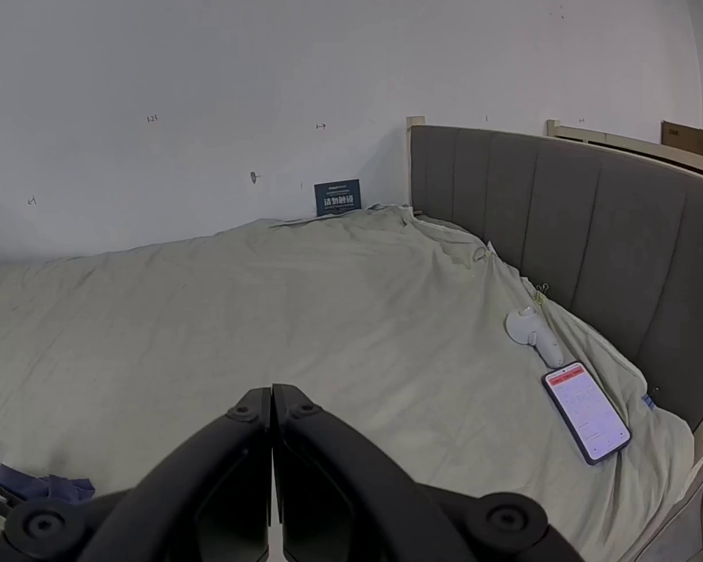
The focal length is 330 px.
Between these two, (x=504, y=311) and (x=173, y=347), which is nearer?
(x=173, y=347)

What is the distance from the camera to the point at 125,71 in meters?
0.800

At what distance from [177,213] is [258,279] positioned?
0.607m

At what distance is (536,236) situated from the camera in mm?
602

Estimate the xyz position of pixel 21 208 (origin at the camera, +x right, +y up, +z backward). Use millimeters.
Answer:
(-1383, 281, -862)

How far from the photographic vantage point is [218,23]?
829 mm

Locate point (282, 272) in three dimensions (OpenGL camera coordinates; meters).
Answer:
(-0.165, 0.019, -0.775)

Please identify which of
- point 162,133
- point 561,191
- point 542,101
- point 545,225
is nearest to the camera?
point 561,191

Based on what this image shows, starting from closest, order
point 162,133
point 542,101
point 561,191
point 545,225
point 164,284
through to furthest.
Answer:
point 561,191, point 545,225, point 164,284, point 162,133, point 542,101

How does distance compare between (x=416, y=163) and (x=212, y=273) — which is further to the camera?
(x=416, y=163)

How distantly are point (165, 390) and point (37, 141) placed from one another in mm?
1227

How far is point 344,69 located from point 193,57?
55.3 cm

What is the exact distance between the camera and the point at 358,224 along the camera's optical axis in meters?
1.051

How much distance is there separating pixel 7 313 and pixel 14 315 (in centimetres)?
5.6

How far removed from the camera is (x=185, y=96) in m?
0.916

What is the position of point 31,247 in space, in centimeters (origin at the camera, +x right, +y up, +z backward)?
(-138.7, 11.3, -94.5)

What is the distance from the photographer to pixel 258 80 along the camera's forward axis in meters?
0.967

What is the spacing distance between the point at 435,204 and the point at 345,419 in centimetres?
77.3

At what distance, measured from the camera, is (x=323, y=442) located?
0.244 ft

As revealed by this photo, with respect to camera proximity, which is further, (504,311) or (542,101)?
(542,101)

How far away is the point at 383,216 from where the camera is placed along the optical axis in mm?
1086

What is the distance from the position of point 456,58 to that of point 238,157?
0.984m

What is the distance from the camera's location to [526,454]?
348mm
